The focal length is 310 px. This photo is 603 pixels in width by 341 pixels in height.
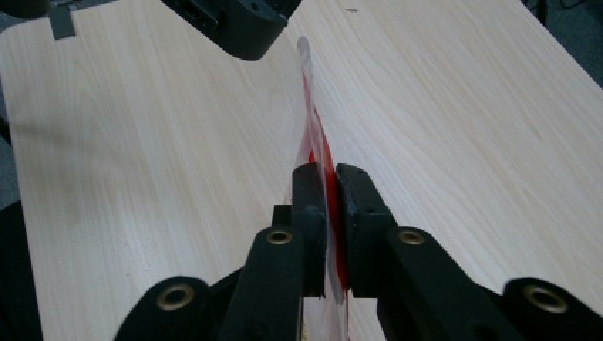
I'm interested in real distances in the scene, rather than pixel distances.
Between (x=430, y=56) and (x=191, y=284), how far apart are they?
1.220ft

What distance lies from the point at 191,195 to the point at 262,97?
121 millimetres

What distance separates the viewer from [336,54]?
0.34 m

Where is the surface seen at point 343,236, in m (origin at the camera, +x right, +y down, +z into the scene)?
(0.011, 0.018, 0.083)

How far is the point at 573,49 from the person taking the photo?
1.21 m

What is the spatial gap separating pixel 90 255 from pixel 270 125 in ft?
0.63

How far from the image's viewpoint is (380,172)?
29.7 centimetres

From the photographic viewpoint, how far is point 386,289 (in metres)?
0.07

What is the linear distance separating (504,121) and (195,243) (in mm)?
334

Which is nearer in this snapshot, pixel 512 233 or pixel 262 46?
pixel 262 46

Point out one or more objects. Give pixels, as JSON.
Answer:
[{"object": "thin pouch", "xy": [317, 142]}]

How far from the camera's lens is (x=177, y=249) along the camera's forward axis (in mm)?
259

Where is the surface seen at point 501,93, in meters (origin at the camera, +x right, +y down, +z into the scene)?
(0.223, -0.086, 0.341)

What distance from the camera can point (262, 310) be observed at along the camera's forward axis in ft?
0.17

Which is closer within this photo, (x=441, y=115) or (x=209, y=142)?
(x=209, y=142)

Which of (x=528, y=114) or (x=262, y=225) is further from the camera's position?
(x=528, y=114)

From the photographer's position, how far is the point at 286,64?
0.33 metres

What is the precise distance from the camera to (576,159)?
318 mm
